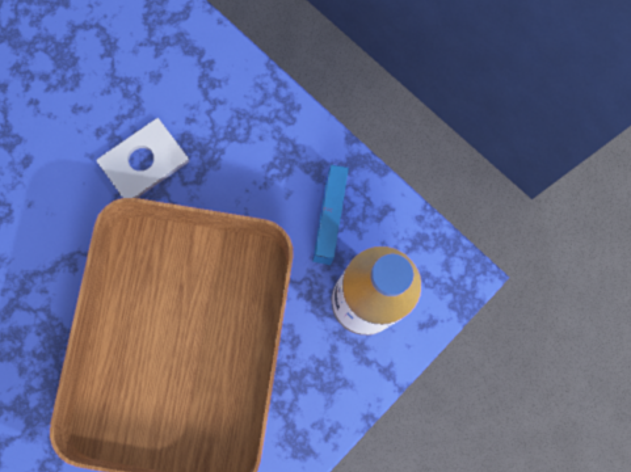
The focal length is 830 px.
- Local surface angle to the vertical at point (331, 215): 90°
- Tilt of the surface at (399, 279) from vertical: 90°
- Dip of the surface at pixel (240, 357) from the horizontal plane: 0°
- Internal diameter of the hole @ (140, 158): 1 in
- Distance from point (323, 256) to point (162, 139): 8 in
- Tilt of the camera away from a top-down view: 12°
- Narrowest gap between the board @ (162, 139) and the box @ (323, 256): 5 in
